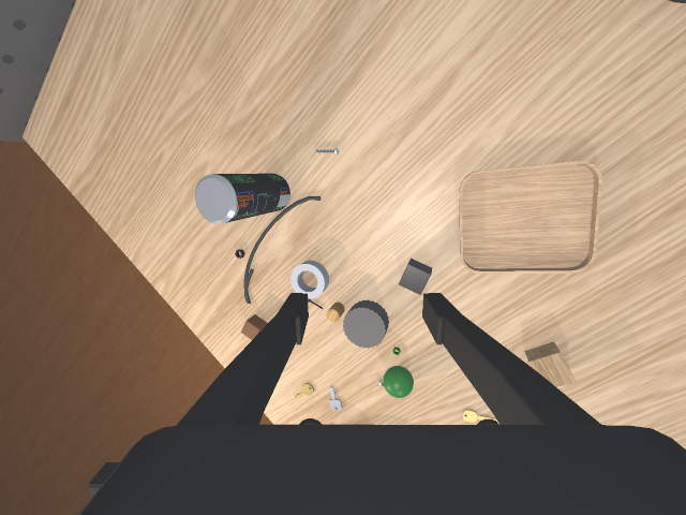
Operator: The bolt at (x=334, y=150) is the target. How far do I shift sideways and vertically to align, in centimetres? Number only. Count right and down as positive.
Robot: (-2.5, -9.6)
Operator: My camera shows the cap at (x=366, y=324); should I move up or down in this frame to point straight at it?
Robot: down
Operator: Figure out whether the ball at (x=398, y=381) lies left or right of the hand.
Robot: right
Operator: In the wrist cam, what up/down offset separates the end effector's pointing axis from the can at (x=240, y=195), in centimetres? Number only. Count down as positive.
Robot: -4.5
